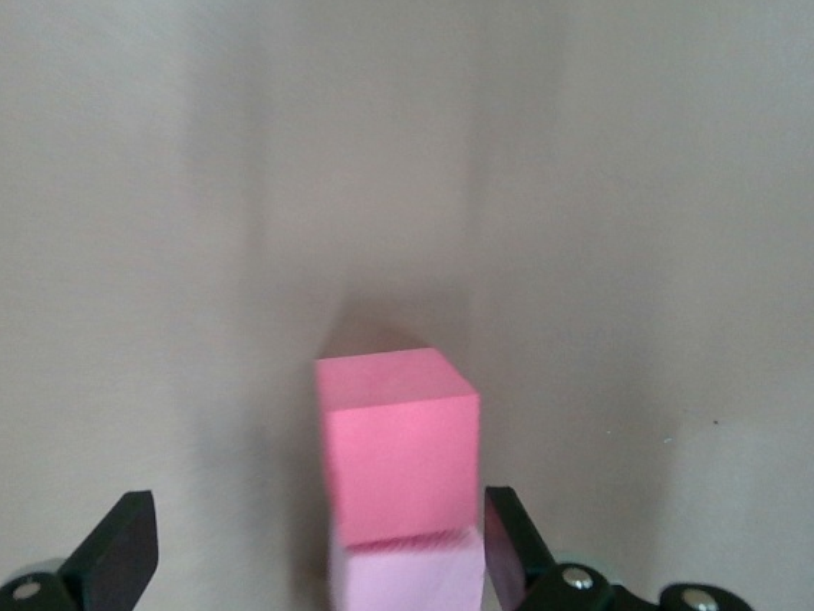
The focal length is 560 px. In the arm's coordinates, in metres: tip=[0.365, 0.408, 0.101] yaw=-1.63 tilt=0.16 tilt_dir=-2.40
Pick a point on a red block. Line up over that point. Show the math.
Red block: pixel (397, 442)
Where the gripper would land: (306, 371)
Error right in the picture ≈ 0.031 m
Error up in the picture ≈ -0.007 m
Picture right, in the arm's axes = (cos(yaw), sin(yaw)) = (cos(-1.63), sin(-1.63)) = (-0.059, -0.998)
Picture up, in the arm's axes = (-sin(yaw), cos(yaw)) = (0.998, -0.059)
Move = error right × picture right + error up × picture up = 0.031 × (-0.059, -0.998) + (-0.007) × (0.998, -0.059) = (-0.009, -0.031) m
Goal = tip + move = (0.365, 0.408) + (-0.009, -0.031) = (0.356, 0.377) m
Length of the move = √((-0.009)² + (-0.031)²) = 0.032 m
Lined up before moving (within 0.02 m)? 0.032 ≥ 0.02, so no
